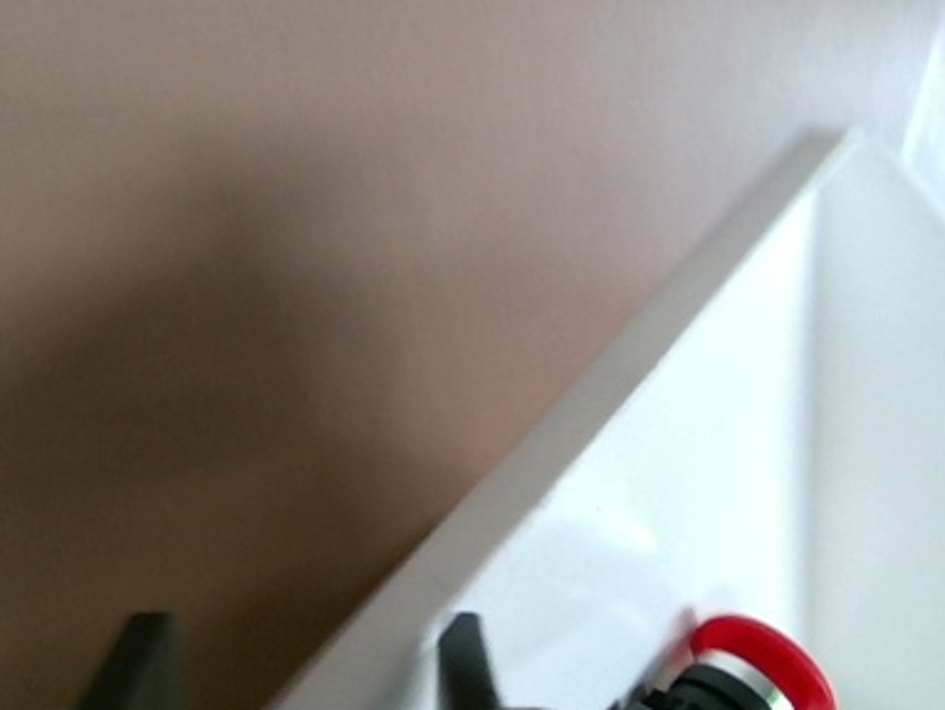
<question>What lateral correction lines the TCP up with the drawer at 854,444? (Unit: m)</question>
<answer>It's 0.174 m to the right.</answer>
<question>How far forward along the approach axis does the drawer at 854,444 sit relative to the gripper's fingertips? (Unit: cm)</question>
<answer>Still 15.7 cm.</answer>
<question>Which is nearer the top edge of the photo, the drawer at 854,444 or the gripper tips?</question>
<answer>The drawer at 854,444 is closer to the top edge than the gripper tips.</answer>
